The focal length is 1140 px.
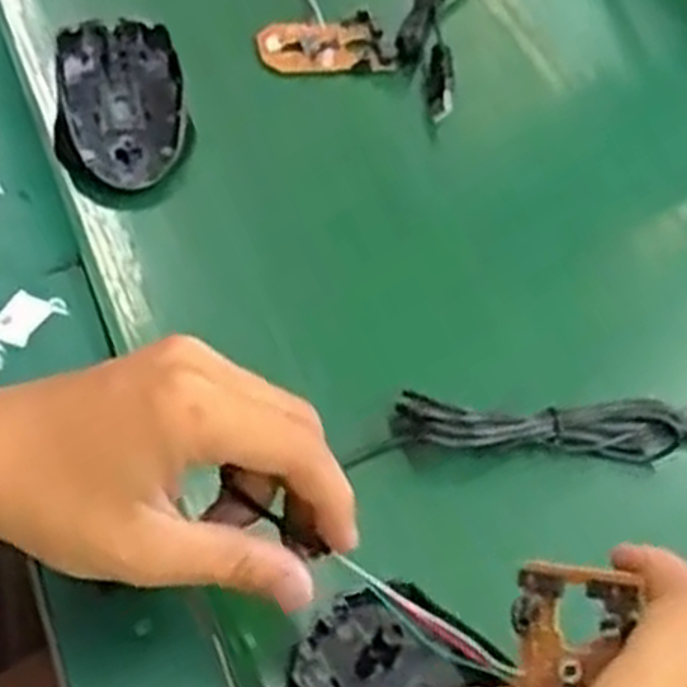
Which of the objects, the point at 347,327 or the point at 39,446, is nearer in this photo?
the point at 39,446

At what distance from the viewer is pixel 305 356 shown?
768mm

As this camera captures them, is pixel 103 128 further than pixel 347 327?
No

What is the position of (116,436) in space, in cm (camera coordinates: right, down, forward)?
(-6.6, 2.7, 32.9)

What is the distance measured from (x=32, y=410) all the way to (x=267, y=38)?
325 mm

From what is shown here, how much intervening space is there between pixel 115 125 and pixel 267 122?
0.417 ft

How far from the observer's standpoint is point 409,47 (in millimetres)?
619

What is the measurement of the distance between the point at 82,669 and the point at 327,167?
390 millimetres

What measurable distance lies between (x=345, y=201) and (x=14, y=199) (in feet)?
0.858

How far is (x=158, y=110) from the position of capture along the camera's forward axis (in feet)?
1.824

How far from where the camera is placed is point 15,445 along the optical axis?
33.1 centimetres

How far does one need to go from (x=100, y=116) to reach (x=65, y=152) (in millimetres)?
30

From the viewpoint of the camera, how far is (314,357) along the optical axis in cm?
77.1

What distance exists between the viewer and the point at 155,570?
1.122ft

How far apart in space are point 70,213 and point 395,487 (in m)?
0.188

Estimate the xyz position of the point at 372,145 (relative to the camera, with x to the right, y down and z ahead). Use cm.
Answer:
(1.7, -11.9, 70.1)

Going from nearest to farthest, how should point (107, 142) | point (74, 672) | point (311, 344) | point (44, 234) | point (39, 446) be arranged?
point (39, 446) < point (74, 672) < point (44, 234) < point (107, 142) < point (311, 344)

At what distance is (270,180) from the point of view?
68.7cm

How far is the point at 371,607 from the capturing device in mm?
421

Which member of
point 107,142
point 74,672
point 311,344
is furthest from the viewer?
point 311,344

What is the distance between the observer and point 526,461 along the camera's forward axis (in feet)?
1.575

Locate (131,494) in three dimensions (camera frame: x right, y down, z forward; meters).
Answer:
(-0.063, 0.045, 0.333)

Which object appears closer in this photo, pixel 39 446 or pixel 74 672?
pixel 39 446
